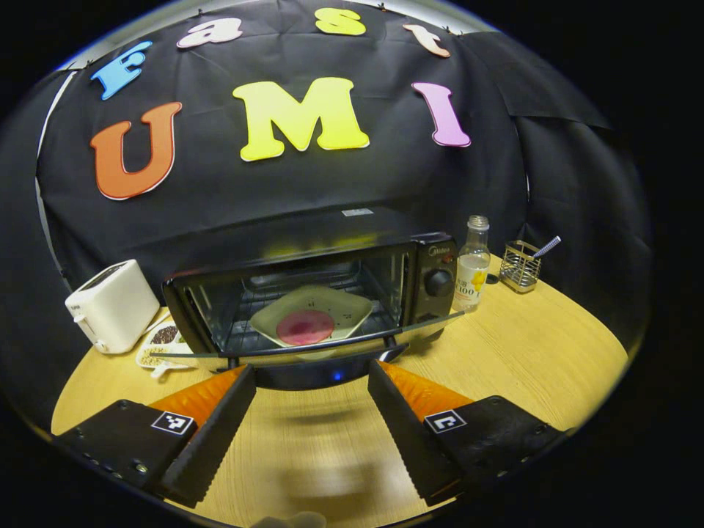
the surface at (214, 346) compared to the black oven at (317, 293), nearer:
The surface at (214, 346).
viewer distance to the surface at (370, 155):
54 centimeters.
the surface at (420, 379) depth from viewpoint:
11 centimeters.
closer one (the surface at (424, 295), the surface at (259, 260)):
The surface at (259, 260).
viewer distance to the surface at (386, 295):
32 centimeters.
